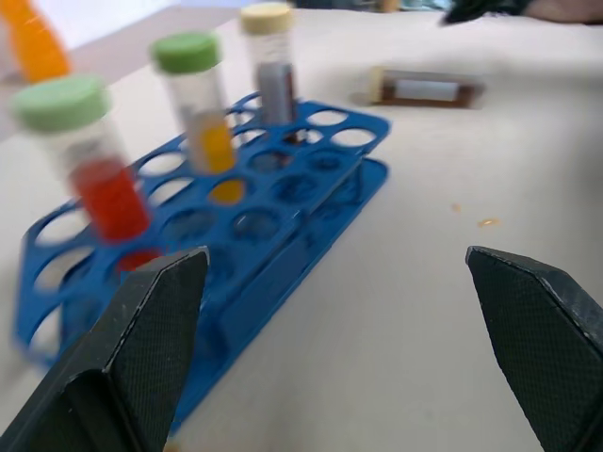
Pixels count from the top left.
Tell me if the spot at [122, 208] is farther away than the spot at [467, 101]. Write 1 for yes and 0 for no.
0
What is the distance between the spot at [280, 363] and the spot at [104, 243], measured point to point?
About 0.110m.
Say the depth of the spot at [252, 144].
About 0.266m.
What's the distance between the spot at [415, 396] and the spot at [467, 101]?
About 0.308m.
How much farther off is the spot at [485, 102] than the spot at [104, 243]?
About 0.168m.
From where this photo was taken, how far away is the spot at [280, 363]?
About 0.178m.
